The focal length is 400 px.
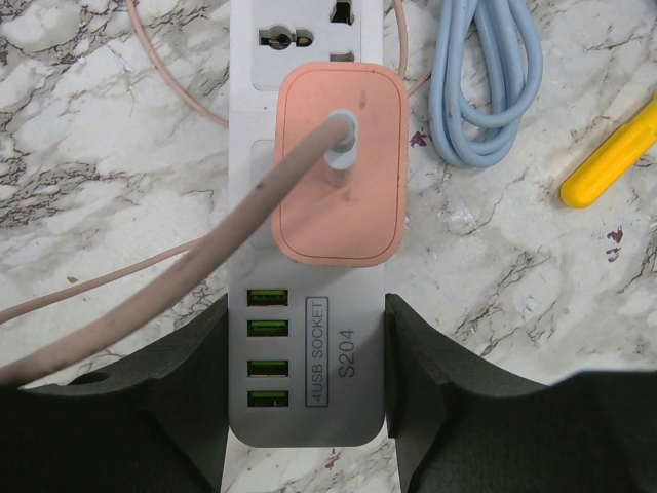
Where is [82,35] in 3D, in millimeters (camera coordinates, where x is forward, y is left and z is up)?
(206, 129, 112)

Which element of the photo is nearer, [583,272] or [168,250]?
[168,250]

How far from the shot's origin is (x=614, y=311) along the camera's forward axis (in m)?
0.250

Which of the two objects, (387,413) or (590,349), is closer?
(387,413)

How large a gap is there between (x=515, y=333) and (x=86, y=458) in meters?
0.242

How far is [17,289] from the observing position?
0.725 ft

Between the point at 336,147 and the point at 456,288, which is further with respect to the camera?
the point at 456,288

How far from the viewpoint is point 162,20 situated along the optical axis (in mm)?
208

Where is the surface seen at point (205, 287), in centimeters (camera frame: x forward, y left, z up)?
(22.8, 7.2, -2.0)

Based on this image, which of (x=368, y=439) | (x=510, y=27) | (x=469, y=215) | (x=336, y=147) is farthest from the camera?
(x=469, y=215)

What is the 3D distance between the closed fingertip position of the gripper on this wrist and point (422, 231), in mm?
107

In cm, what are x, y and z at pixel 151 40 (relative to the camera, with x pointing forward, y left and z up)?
(20.9, 9.5, 11.1)

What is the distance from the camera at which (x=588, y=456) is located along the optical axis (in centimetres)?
3.6

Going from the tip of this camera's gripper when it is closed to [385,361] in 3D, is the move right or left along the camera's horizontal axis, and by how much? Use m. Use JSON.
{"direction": "right", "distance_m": 0.024}

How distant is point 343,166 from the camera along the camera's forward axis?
0.076 meters

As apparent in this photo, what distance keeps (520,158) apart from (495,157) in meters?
0.026

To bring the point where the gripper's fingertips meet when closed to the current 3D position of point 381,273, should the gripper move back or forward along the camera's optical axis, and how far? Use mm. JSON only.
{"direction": "back", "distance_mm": 24}

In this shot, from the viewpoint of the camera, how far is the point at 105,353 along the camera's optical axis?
229 millimetres

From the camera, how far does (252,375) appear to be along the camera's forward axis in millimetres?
123

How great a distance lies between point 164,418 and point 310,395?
54 millimetres

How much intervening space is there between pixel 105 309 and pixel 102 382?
17.9 cm

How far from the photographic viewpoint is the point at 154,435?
7.3 cm

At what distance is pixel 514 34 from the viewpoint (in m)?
0.201

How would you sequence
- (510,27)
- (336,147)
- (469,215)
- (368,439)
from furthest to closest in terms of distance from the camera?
(469,215)
(510,27)
(368,439)
(336,147)

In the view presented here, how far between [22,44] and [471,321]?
0.288 m

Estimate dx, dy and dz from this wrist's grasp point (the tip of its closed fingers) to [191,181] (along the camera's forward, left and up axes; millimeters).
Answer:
(71, 70, 57)
